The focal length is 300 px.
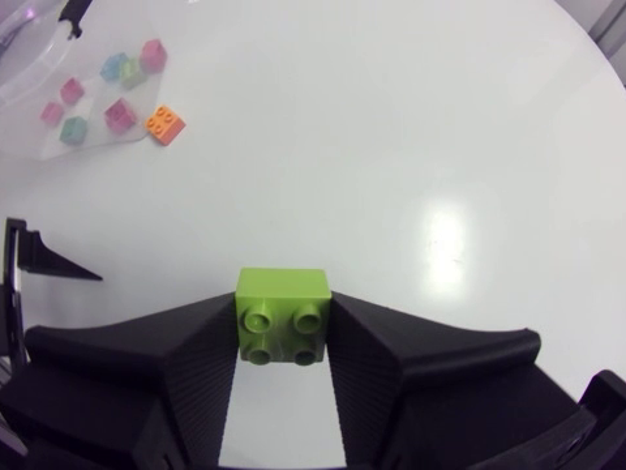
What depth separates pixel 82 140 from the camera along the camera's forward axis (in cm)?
26.9

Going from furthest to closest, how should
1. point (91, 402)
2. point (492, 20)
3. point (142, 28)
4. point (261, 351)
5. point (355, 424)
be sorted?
point (492, 20) > point (142, 28) > point (261, 351) > point (355, 424) > point (91, 402)

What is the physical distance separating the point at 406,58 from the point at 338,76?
85mm

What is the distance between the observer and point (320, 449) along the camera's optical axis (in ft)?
0.76

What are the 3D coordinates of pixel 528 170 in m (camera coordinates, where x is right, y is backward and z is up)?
(0.238, -0.256, 0.066)

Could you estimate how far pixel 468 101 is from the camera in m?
0.27

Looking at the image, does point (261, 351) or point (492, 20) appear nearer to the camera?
point (261, 351)

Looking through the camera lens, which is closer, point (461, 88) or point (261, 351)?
point (261, 351)

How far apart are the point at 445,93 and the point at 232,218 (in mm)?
258

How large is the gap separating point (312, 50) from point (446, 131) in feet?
0.56

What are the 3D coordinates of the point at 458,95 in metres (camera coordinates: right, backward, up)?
(0.162, -0.271, 0.148)

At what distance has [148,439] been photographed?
0.03 metres

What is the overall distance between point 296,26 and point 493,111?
25.1cm

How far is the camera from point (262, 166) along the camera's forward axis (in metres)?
0.27

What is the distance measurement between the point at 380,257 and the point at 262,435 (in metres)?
0.20

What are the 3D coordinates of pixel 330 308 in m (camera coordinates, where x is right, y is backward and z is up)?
(0.006, -0.094, -0.024)

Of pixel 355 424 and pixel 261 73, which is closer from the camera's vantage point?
pixel 355 424

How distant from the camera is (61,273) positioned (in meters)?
0.18

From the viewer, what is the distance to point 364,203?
10.31 inches

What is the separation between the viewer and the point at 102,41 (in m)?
0.17

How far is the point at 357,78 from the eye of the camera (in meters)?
0.28

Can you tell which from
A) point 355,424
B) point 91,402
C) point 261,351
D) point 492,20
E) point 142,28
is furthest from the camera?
point 492,20

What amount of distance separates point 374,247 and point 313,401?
150 mm
